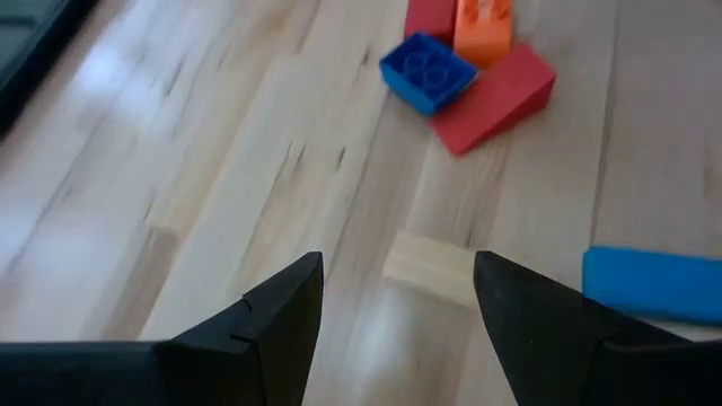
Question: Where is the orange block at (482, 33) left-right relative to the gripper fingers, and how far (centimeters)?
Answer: 5.7 cm right

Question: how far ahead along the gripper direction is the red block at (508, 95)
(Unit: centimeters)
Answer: 10.3 cm

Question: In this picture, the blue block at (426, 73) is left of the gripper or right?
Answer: Right

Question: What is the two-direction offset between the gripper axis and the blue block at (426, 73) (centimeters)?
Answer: 2.4 cm right and 5.5 cm up

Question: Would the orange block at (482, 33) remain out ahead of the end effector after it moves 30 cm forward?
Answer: Nope

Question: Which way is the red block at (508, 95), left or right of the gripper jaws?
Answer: Right

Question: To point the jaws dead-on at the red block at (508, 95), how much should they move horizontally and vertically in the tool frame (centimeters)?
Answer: 6.5 cm right and 4.5 cm up

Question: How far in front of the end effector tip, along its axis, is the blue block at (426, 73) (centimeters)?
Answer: 12.1 cm

